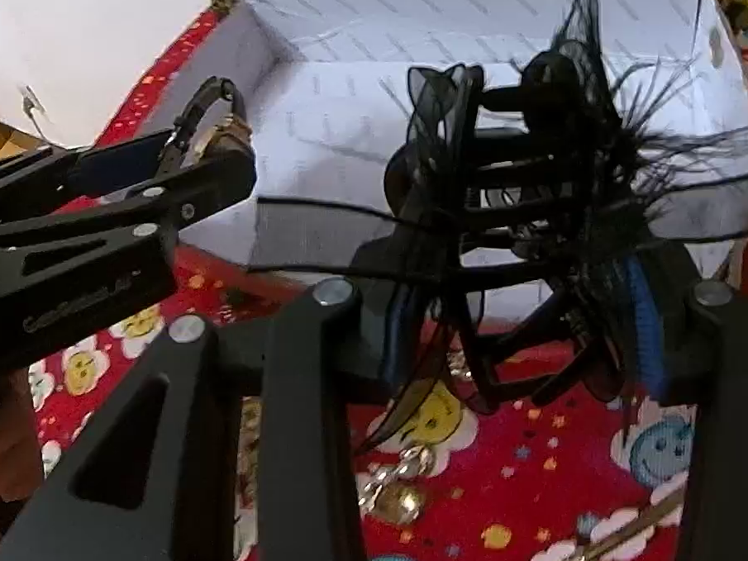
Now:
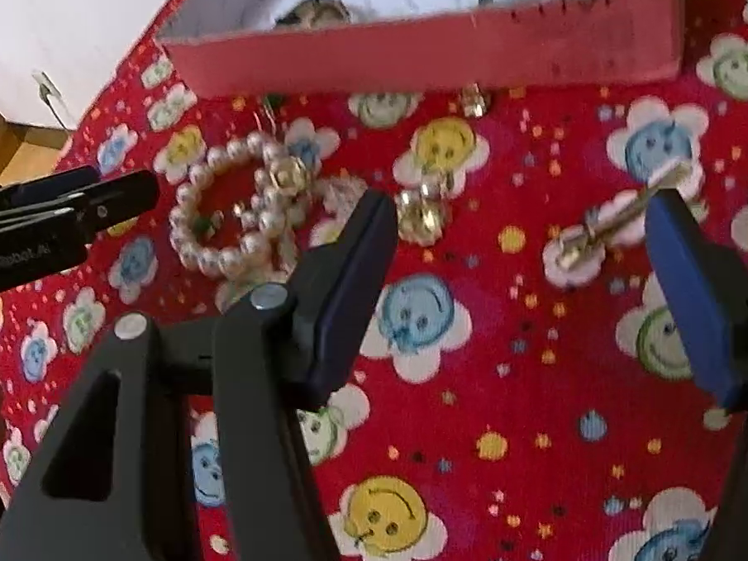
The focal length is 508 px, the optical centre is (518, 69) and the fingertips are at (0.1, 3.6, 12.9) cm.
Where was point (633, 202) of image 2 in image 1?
[634, 521]
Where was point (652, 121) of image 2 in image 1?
[665, 420]
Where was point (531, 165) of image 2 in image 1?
[524, 458]
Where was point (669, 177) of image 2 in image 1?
[675, 493]
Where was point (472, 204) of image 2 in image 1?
[455, 492]
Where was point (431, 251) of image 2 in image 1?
[408, 532]
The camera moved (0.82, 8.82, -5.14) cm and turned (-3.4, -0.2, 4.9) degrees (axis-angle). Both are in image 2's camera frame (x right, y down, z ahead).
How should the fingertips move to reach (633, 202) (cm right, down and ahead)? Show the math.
Match in image 1: (634, 521)
Lens distortion: too large to triangulate
Depth ≈ 17.0 cm
Right of the camera ≈ 4.0 cm
Down from the camera ≈ 4.6 cm
From the fingertips = (right, down, depth) - fingertips = (4.0, 4.6, 17.0) - (0.1, 3.6, 12.9) = (3.9, 1.0, 4.1) cm
Between the fingers? no
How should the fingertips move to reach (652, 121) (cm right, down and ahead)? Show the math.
Match in image 1: (665, 420)
Lens distortion: too large to triangulate
Depth ≈ 20.1 cm
Right of the camera ≈ 5.5 cm
Down from the camera ≈ 2.1 cm
From the fingertips = (right, down, depth) - fingertips = (5.5, 2.1, 20.1) - (0.1, 3.6, 12.9) = (5.4, -1.5, 7.2) cm
Between the fingers? no
